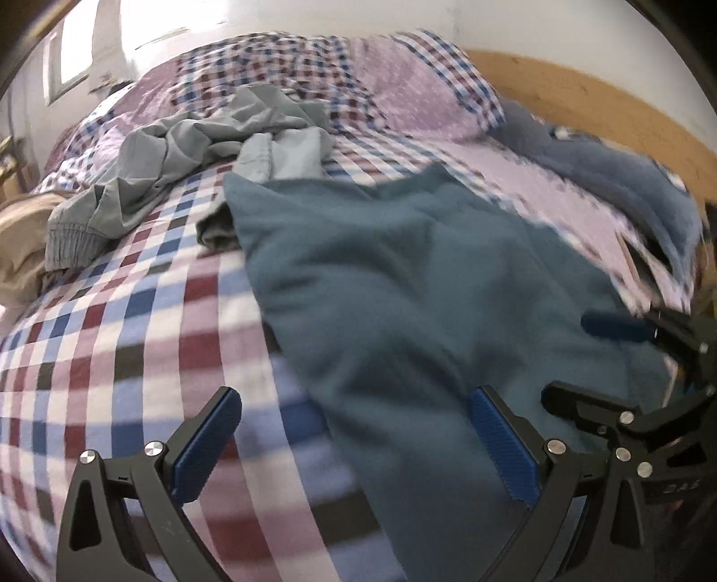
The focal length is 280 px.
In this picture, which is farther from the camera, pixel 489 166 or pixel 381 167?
pixel 489 166

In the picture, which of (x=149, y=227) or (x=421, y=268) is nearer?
(x=421, y=268)

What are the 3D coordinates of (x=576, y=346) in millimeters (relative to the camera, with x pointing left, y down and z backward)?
(-140, 23, -130)

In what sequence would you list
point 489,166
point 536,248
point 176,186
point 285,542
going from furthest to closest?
point 489,166
point 176,186
point 536,248
point 285,542

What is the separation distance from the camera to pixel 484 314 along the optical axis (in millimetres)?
132

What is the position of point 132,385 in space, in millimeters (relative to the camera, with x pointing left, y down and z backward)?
(123, 42, -113)

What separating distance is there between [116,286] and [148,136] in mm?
305

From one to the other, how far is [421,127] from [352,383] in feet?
2.410

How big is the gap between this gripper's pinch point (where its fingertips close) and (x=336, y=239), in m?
0.072

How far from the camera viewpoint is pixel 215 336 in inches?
5.37

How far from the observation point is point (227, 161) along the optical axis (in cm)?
37.2

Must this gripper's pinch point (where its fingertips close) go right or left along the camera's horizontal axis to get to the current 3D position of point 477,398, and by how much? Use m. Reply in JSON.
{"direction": "right", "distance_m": 0.050}

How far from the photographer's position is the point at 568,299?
0.156m

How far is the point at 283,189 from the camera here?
208mm

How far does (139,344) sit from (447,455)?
0.568 feet

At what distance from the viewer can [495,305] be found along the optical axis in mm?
137

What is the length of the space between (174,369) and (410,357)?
0.394 feet

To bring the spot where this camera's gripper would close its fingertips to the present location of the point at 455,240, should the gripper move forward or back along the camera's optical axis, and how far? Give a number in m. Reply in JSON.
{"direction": "forward", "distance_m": 0.041}

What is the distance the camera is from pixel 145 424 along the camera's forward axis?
0.336 ft

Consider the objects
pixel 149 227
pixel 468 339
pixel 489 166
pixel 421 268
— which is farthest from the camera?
pixel 489 166

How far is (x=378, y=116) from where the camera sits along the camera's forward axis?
0.576 metres

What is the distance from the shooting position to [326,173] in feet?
1.040

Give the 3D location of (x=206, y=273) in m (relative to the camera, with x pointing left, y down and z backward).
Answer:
(0.100, -0.026, -0.169)

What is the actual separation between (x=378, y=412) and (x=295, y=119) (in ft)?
1.811

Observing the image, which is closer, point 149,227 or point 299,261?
point 299,261

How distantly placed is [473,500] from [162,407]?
0.148m

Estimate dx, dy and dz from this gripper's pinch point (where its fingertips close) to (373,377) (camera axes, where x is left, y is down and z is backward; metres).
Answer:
(-0.008, -0.009, 0.028)
